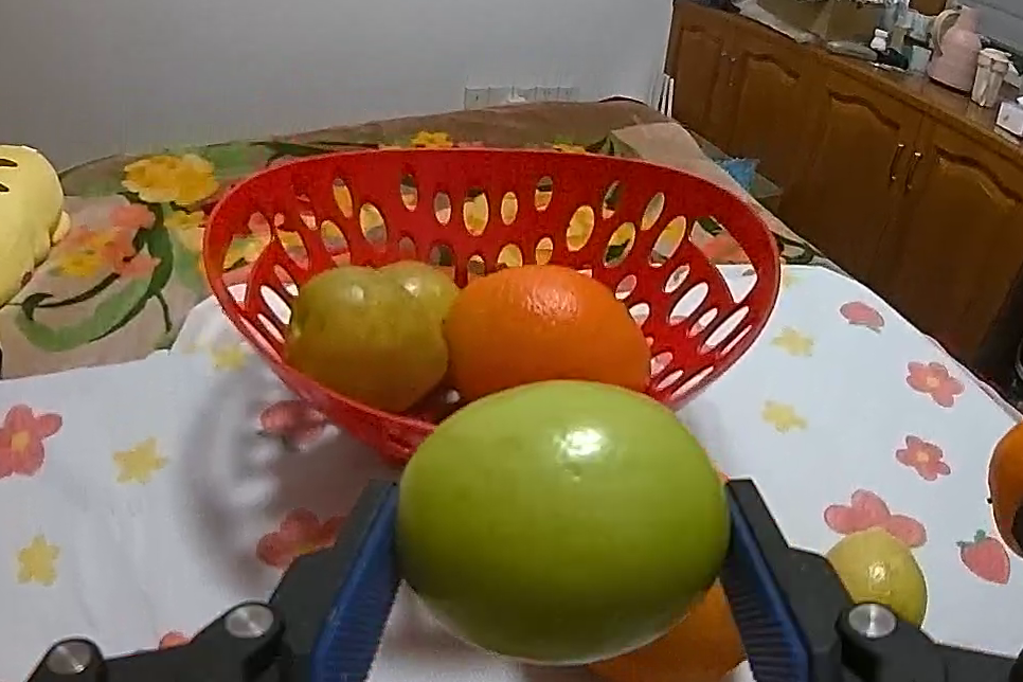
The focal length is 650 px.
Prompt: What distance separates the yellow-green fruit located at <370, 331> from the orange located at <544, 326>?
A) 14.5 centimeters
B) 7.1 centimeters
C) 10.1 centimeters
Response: B

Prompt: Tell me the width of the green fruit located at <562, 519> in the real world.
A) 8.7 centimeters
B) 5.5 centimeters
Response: B

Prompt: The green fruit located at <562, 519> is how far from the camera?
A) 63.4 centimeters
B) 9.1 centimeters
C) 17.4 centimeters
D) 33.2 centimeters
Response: B

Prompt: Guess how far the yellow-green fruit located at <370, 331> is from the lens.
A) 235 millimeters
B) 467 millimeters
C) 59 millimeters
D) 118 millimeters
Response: A

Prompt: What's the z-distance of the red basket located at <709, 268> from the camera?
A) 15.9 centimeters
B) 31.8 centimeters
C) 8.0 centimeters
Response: B

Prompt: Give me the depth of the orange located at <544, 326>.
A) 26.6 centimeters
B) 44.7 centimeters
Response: A

